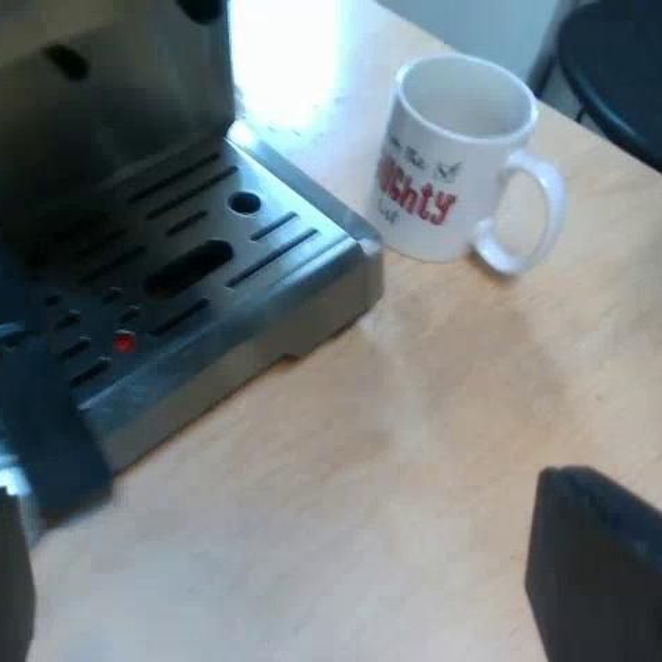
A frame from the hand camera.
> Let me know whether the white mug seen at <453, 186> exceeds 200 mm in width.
no
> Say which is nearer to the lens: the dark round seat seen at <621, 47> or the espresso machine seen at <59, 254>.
the espresso machine
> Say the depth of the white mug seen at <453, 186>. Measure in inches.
18.4 in
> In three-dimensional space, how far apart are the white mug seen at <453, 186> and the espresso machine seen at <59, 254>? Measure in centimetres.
21.8 cm
